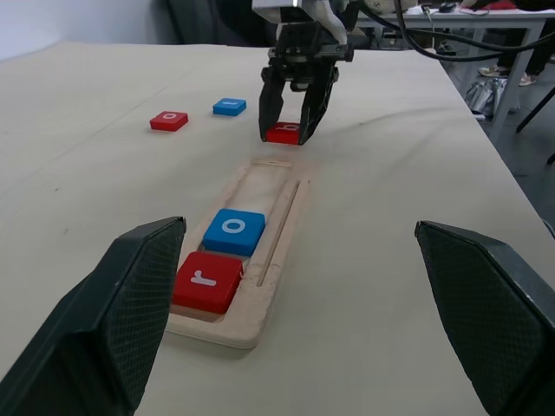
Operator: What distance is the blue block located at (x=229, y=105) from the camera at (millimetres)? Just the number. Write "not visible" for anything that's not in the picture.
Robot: 406
